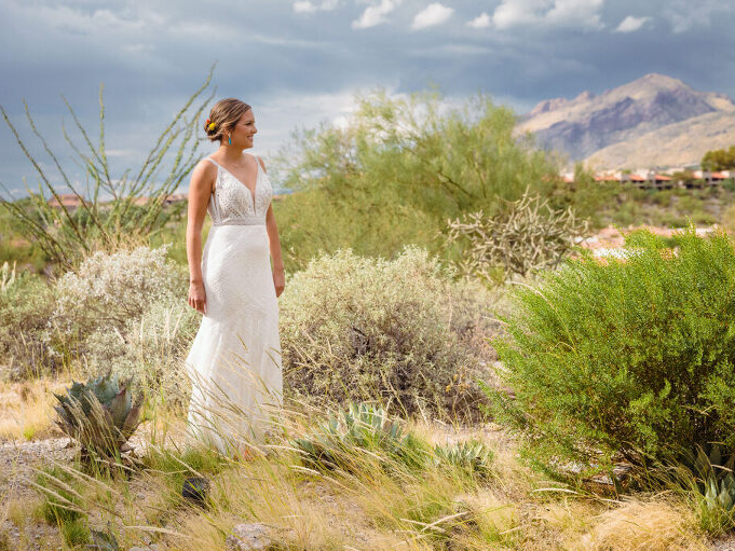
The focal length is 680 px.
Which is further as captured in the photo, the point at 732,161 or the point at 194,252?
the point at 732,161

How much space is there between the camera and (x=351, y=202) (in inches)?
493

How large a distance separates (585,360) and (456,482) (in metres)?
0.81

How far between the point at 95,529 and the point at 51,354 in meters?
4.20

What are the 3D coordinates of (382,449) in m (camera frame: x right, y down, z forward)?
(0.07, 0.84, 3.32)

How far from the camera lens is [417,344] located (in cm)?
502

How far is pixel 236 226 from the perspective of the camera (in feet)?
12.8

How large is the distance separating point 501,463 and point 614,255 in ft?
3.97

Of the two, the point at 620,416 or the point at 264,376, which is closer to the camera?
the point at 620,416

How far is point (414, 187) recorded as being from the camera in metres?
12.9

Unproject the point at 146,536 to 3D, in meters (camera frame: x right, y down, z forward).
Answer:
(-0.92, 1.09, 2.86)

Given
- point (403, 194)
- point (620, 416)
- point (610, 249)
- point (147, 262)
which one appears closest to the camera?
point (620, 416)

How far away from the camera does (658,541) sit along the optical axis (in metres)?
2.52

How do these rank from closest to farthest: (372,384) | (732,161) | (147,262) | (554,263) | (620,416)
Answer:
1. (620,416)
2. (372,384)
3. (147,262)
4. (554,263)
5. (732,161)

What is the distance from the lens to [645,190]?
146 ft

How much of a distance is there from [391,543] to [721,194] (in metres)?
48.3

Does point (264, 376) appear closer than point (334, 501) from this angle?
No

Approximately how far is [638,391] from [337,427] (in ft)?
4.48

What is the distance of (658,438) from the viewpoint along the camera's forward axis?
2.84 m

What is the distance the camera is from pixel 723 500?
2.60 metres

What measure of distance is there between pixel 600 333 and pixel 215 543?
1759mm

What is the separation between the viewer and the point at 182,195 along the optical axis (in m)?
35.0

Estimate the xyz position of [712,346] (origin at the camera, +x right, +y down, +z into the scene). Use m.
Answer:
(1.39, 0.29, 2.73)
